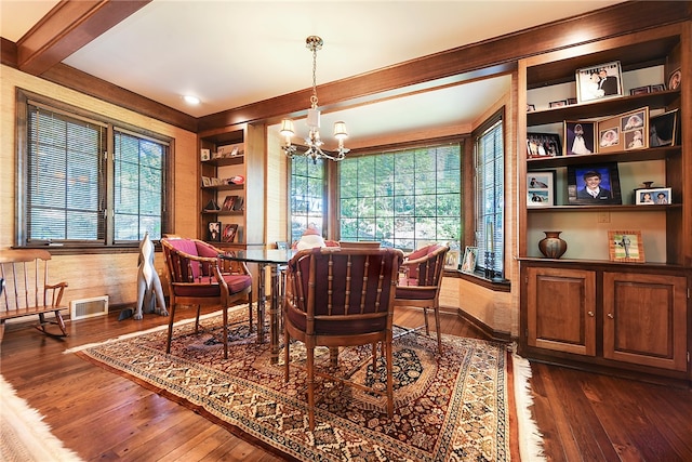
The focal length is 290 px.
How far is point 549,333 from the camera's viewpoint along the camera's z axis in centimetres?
233

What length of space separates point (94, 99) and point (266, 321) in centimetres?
329

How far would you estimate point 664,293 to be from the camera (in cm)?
201

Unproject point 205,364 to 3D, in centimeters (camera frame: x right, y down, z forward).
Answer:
(-105, 100, 220)

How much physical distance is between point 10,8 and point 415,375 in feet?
13.9

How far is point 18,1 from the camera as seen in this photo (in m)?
2.25

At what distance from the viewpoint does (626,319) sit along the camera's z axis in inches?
82.9

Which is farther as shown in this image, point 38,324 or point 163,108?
point 163,108

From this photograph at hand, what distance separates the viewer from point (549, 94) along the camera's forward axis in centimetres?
267

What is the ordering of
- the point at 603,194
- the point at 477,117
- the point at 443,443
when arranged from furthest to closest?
1. the point at 477,117
2. the point at 603,194
3. the point at 443,443

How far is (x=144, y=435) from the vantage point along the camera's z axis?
1.45 metres

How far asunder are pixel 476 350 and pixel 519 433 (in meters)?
1.11

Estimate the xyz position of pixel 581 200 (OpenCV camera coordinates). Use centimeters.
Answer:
(197, -25, 245)

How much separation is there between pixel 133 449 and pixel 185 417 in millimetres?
263

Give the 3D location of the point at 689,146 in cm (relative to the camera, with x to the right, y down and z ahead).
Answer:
(235, -58, 200)

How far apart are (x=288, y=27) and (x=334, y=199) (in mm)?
2914

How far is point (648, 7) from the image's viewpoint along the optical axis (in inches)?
81.4

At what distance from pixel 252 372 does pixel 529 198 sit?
270 centimetres

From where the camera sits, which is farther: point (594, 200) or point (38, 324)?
point (38, 324)

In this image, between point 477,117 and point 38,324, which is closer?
point 38,324

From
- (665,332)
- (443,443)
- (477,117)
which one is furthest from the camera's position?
(477,117)

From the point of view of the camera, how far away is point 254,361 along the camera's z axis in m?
2.25

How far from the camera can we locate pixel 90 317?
3318mm
